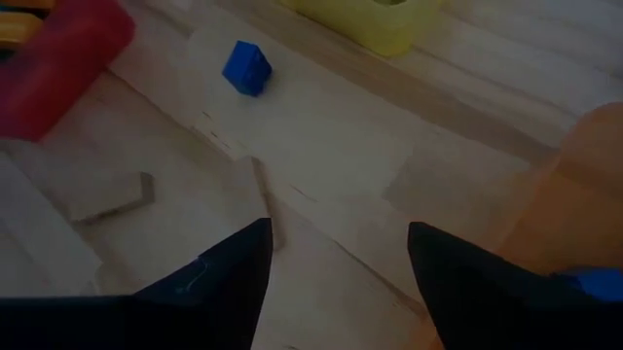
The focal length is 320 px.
which way does the pale wooden block at (118, 194) need to move to get to the blue brick at (247, 71)? left or right?
Answer: Right.
From what you can see on screen, is the pale wooden block at (118, 194) up or down from the blue brick at (247, 71)?
Answer: Down.
In terms of width, is the pale wooden block at (118, 194) smaller than 7 centimetres? True or false?
Answer: True.
